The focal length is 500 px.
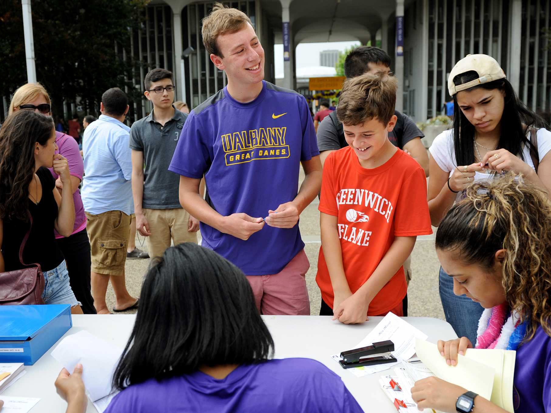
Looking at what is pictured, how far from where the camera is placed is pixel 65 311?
209cm

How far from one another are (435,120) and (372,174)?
56.5 ft

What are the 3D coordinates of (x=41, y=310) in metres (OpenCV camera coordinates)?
(-0.97, 0.43, 2.07)

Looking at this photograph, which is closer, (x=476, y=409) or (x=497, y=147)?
(x=476, y=409)

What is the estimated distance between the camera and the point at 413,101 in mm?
26521

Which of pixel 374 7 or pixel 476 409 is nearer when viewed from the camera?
pixel 476 409

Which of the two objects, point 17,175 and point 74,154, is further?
point 74,154

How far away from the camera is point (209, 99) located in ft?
7.94

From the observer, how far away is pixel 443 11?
79.4 ft

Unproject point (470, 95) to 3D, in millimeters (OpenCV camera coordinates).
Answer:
(842, -478, 2166)

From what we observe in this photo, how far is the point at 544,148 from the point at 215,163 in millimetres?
1460

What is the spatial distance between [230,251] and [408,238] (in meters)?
0.81

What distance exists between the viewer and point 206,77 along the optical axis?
82.8 ft

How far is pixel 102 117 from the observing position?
4.43 meters

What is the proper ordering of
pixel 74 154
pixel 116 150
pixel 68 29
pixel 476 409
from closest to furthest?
pixel 476 409
pixel 74 154
pixel 116 150
pixel 68 29

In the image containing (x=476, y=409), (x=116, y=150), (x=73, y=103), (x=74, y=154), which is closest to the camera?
(x=476, y=409)

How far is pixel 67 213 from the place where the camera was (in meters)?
2.73

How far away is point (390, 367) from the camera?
68.5 inches

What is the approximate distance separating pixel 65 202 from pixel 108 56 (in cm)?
1891

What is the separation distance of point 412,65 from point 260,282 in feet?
90.0

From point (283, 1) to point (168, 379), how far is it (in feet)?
75.1

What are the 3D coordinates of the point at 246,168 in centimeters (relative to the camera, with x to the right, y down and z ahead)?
(-13, -18, 233)

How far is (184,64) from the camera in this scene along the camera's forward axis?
2548 cm
